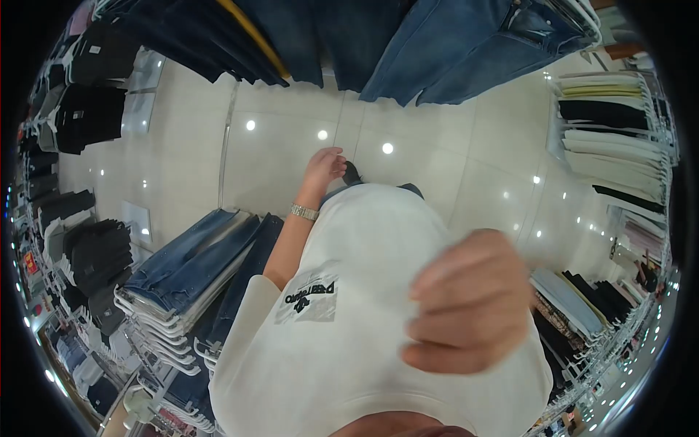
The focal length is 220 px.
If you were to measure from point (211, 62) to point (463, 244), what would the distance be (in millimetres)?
1121

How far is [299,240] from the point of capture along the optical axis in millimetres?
448

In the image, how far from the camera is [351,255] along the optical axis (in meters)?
0.283

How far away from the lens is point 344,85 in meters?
0.996

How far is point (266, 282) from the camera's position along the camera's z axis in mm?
354

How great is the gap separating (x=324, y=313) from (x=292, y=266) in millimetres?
215

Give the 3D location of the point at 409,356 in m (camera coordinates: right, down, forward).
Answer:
(0.034, 0.079, 0.103)

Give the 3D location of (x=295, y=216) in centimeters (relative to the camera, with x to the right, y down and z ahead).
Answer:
(-11.1, 0.3, 45.9)

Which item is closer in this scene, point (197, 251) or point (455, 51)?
point (455, 51)

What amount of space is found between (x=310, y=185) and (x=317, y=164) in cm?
5.6

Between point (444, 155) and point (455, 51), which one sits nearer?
point (455, 51)

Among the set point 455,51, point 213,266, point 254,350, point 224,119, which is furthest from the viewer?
point 224,119

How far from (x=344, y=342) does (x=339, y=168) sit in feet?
1.362

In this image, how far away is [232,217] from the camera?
1304 mm

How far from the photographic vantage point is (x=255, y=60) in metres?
0.734

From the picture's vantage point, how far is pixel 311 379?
0.162m

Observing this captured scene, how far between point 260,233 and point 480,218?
148.3 cm

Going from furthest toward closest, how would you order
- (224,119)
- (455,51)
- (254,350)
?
(224,119) > (455,51) > (254,350)

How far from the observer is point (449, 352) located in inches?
3.57

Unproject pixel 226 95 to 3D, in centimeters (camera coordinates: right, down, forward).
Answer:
(-90.0, -88.2, 128.7)

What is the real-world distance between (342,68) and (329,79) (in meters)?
0.401

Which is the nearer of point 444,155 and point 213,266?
point 213,266

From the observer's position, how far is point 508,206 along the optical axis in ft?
4.816
